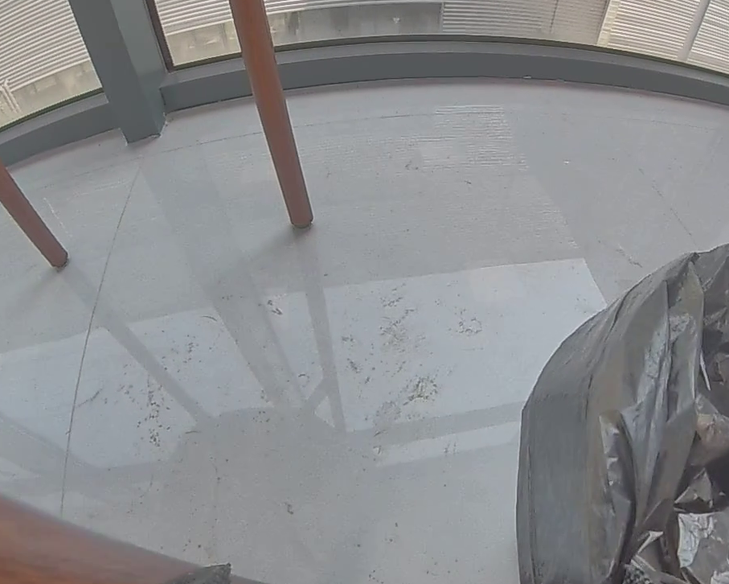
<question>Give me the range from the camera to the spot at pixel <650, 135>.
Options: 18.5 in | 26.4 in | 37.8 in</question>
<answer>26.4 in</answer>
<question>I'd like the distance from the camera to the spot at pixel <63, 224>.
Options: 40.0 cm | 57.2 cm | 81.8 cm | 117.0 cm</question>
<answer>57.2 cm</answer>
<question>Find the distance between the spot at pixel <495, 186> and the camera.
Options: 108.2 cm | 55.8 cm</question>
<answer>55.8 cm</answer>
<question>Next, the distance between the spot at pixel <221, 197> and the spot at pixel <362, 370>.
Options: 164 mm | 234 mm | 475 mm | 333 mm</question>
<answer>333 mm</answer>
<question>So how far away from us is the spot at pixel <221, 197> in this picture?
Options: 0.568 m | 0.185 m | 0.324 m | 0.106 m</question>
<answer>0.568 m</answer>
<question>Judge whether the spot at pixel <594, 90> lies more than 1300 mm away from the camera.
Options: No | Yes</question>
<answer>No</answer>
